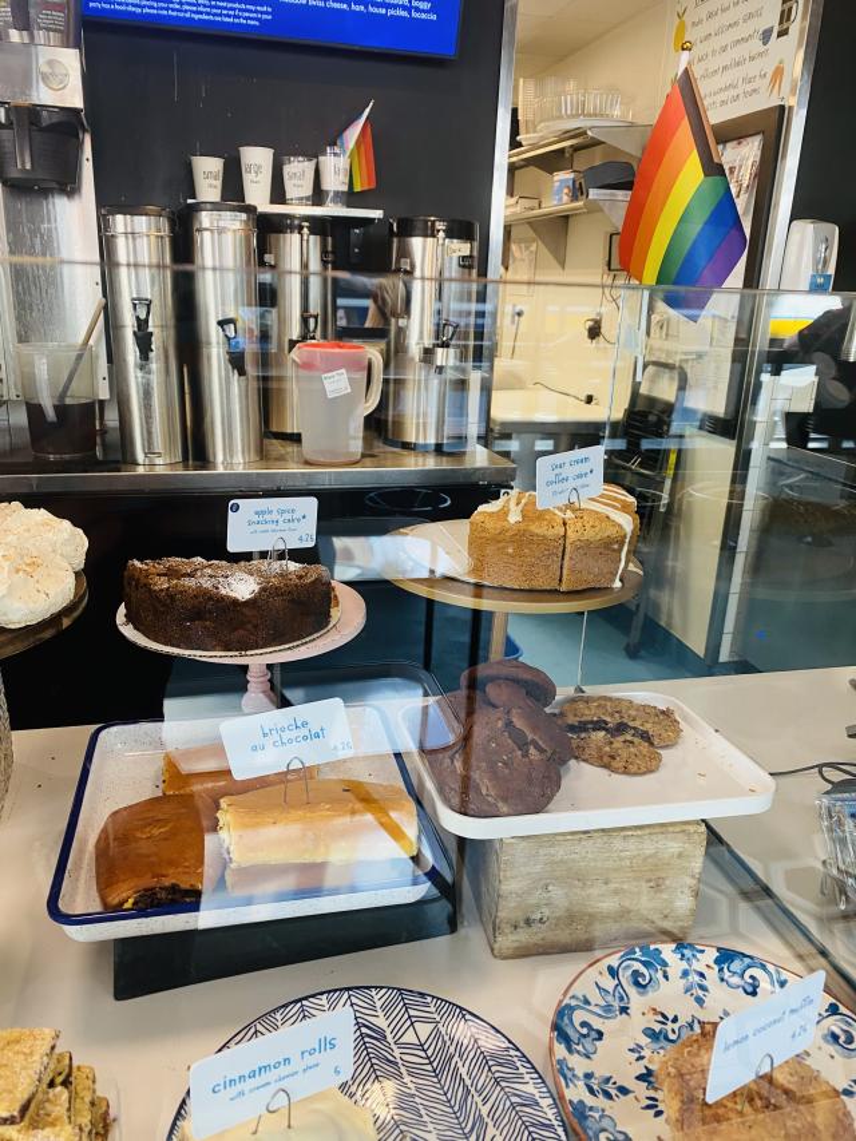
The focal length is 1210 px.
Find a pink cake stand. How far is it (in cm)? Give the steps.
Pixel: (269, 654)
Opposite edges: (130, 641), (360, 630)
Apparent span = √((360 - 130)² + (641 - 630)²) = 230 px
Actual span ≈ 21.5 cm
Depth = focal length · actual span / apparent span = 1210 · 21.5 / 230 = 113.1 cm
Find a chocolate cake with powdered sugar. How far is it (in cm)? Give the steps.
Pixel: (226, 603)
Opposite edges: (125, 601), (331, 603)
Apparent span = √((331 - 125)² + (603 - 601)²) = 206 px
Actual span ≈ 18.9 cm
Depth = focal length · actual span / apparent span = 1210 · 18.9 / 206 = 111.0 cm
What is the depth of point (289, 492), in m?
1.150
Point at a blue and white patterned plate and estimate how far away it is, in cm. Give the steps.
Pixel: (425, 1069)
Opposite edges: (257, 1018), (557, 1109)
Apparent span = √((557 - 257)² + (1109 - 1018)²) = 313 px
Actual span ≈ 22.6 cm
Depth = focal length · actual span / apparent span = 1210 · 22.6 / 313 = 87.4 cm
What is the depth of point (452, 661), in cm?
117.6
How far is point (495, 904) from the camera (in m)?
0.986
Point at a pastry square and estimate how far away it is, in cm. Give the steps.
Pixel: (318, 824)
Opposite edges: (220, 827), (415, 819)
Apparent span = √((415 - 220)² + (827 - 819)²) = 195 px
Actual span ≈ 15.7 cm
Depth = focal length · actual span / apparent span = 1210 · 15.7 / 195 = 97.4 cm
